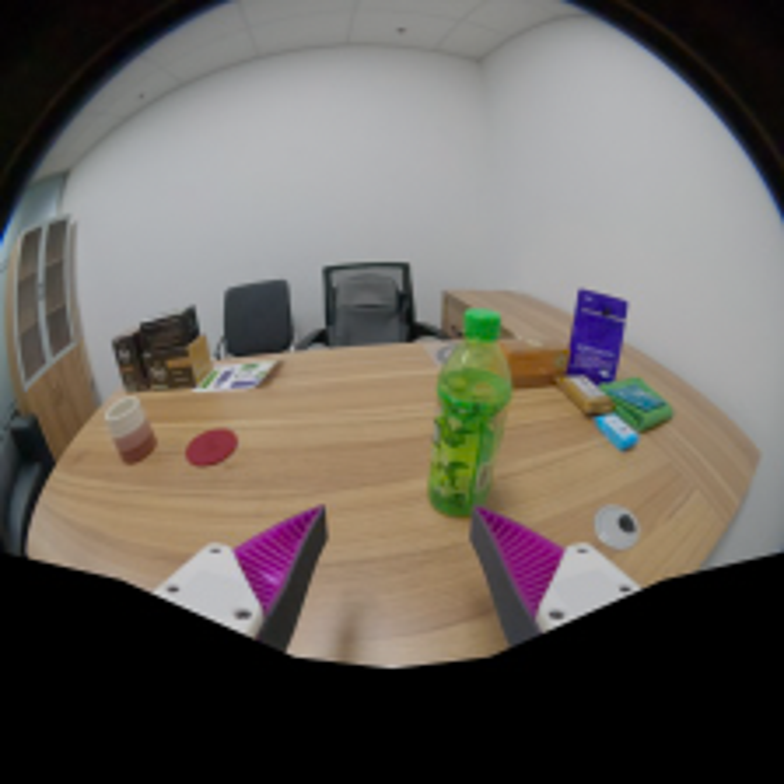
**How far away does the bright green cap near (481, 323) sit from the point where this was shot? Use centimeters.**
Approx. 19.6 cm

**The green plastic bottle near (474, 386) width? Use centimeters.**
Approx. 4.6 cm

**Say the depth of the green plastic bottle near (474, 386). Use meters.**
Approx. 0.205 m

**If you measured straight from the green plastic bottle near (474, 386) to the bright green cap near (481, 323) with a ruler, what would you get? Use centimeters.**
Approx. 4.3 cm

